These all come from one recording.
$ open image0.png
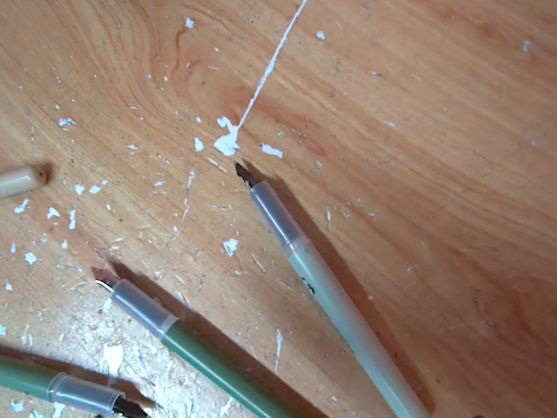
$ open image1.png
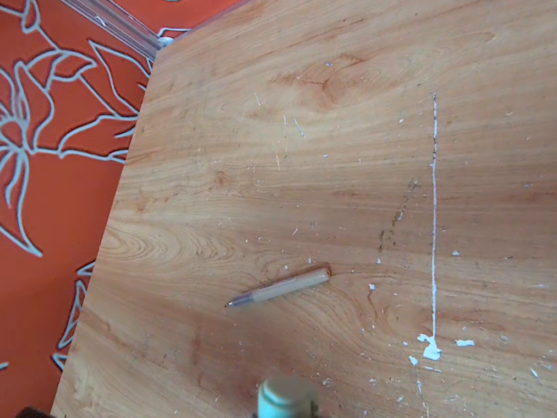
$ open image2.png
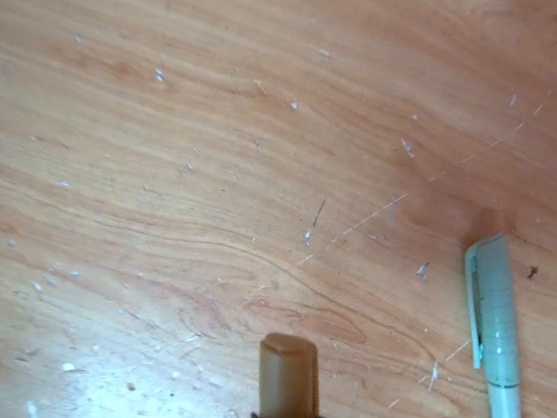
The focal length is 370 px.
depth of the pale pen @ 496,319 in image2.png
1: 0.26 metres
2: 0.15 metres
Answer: 2
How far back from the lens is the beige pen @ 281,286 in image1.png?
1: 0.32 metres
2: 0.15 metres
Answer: 1
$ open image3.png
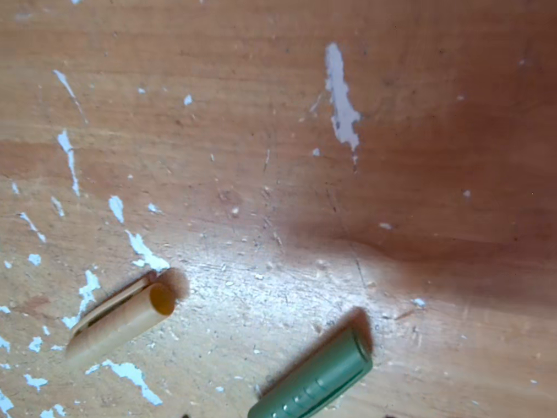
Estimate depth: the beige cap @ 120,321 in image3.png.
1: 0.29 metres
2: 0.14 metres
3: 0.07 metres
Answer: 2
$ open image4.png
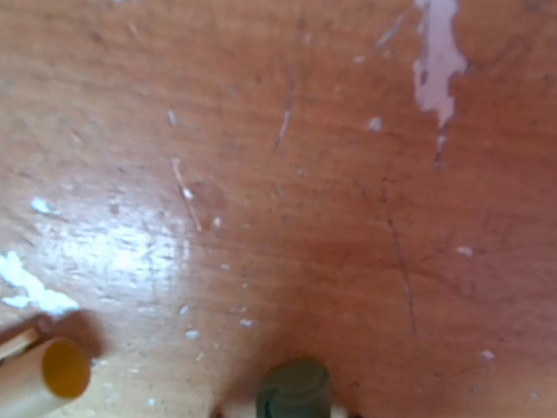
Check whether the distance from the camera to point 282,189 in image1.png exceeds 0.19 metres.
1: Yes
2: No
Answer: 1
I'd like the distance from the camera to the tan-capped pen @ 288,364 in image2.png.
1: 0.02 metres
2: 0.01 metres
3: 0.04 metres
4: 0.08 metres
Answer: 4
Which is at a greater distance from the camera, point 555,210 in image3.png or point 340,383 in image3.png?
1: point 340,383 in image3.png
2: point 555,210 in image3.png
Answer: 1
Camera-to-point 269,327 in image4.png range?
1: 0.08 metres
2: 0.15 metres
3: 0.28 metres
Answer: 1
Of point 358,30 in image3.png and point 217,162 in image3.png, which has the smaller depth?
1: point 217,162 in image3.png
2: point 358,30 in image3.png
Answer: 2
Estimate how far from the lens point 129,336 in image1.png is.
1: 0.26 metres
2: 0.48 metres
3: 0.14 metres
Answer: 2
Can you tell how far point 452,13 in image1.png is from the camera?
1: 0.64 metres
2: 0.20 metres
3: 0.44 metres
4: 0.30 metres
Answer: 4
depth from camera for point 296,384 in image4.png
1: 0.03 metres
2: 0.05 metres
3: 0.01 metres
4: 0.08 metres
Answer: 4
